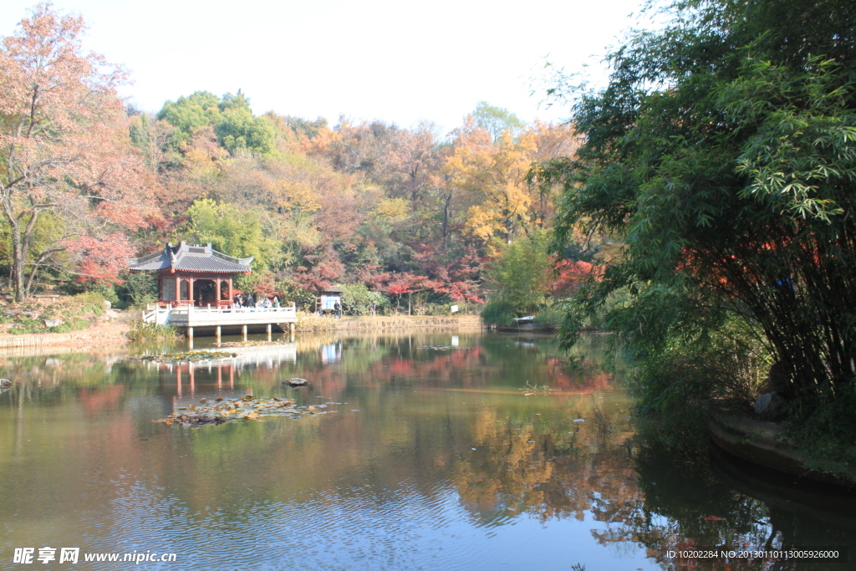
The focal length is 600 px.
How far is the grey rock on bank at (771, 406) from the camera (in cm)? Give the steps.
Edges: (776, 392), (760, 416)
Real span ≈ 24.8 cm
Span in the image = √((776 - 760)² + (416 - 392)²) = 29 px
Distance = focal length · real span / span in the image = 600 · 24.8 / 29 = 513.1 cm
